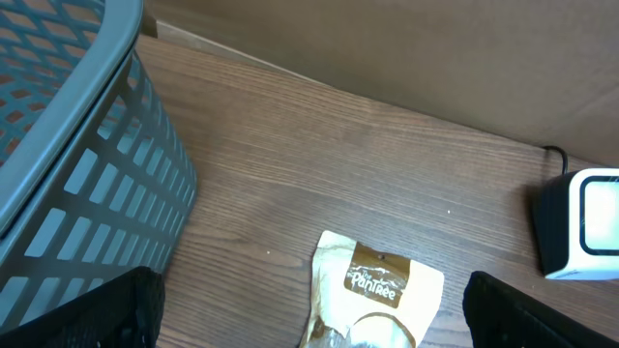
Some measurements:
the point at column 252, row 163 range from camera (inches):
17
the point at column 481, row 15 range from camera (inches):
13
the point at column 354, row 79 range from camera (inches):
19
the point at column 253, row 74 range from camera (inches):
19
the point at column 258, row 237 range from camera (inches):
16
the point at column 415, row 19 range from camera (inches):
14
